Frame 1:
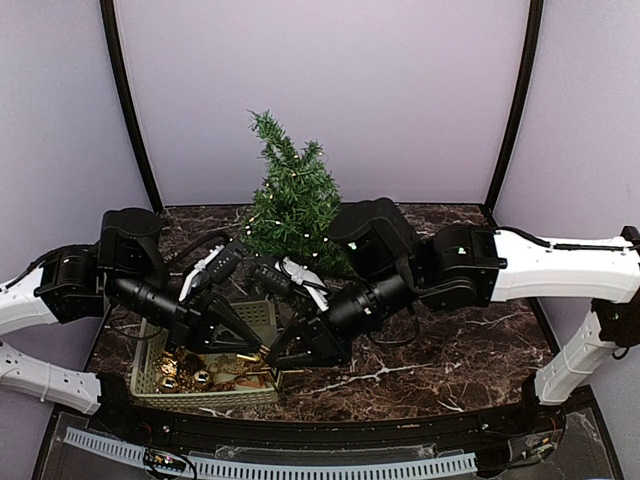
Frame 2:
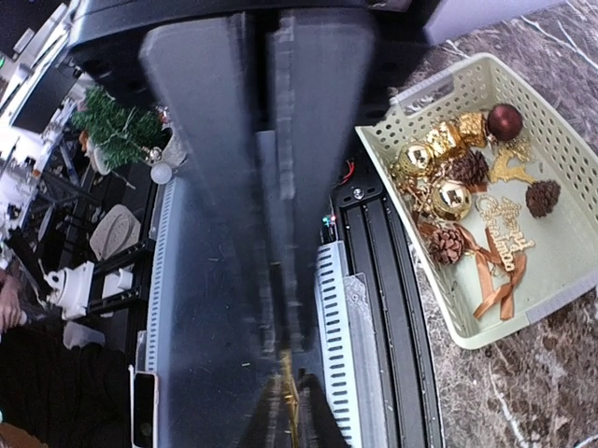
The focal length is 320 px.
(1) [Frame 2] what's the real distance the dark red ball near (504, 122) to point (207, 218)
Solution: 0.513 m
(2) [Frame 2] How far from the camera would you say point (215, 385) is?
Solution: 0.434 m
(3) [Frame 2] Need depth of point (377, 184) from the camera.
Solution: 0.415 m
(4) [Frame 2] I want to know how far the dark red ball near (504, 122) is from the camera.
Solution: 0.311 m
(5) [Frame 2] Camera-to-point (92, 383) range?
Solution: 0.632 m
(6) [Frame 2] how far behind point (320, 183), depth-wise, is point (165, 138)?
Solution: 0.631 m
